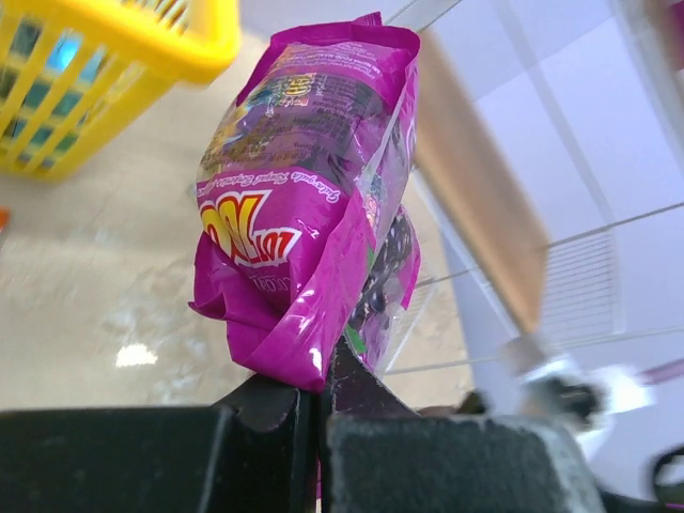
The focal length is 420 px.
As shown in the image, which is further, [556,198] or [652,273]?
[556,198]

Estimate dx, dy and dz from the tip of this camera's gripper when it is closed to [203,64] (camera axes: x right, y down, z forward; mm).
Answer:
(-68, -126, 67)

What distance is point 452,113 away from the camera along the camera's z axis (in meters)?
0.406

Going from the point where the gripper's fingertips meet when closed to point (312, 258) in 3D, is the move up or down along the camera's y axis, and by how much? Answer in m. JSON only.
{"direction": "up", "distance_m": 0.025}

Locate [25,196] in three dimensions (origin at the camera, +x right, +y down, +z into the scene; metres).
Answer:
(-0.272, -0.054, 0.345)

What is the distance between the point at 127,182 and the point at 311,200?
382mm

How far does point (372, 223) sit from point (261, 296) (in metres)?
0.036

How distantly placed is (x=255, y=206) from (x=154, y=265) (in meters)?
0.349

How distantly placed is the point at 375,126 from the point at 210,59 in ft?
0.457

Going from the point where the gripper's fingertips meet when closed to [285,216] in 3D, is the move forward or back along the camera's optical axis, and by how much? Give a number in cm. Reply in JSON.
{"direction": "back", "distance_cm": 5.1}

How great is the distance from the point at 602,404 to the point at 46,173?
0.424m

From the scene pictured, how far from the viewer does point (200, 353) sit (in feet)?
1.360

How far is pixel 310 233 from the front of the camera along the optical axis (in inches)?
3.80

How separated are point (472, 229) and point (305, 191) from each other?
28.1 centimetres

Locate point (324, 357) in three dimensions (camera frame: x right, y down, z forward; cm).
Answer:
(-0.5, 2.1, 9.0)

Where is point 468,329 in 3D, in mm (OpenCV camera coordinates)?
(237, 138, 823)

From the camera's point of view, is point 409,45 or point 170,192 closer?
point 409,45

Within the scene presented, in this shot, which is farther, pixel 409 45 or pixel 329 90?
pixel 409 45

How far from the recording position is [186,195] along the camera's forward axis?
0.456 m

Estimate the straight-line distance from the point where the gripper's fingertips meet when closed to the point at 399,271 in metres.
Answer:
0.040

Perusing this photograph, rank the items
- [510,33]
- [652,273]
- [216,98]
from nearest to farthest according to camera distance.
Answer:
[216,98] → [652,273] → [510,33]

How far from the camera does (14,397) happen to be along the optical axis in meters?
0.303

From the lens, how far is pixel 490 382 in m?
0.785

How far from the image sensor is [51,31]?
0.642ft

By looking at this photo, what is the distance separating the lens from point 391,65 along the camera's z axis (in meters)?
0.143

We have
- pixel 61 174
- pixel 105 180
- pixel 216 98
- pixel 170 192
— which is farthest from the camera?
pixel 216 98

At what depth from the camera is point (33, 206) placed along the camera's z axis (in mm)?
347
